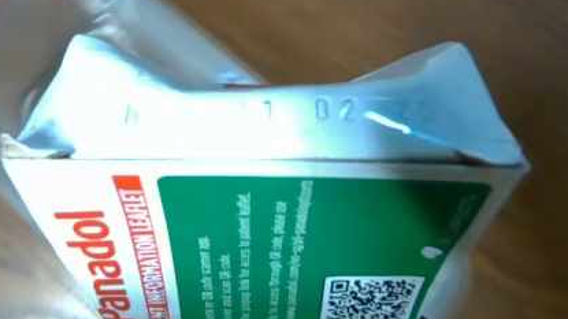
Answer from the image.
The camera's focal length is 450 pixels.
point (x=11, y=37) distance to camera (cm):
34.0
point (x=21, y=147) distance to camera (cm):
4.8
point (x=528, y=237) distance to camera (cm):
32.6
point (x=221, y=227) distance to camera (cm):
5.5
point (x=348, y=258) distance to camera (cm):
6.0
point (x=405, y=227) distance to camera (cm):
5.7
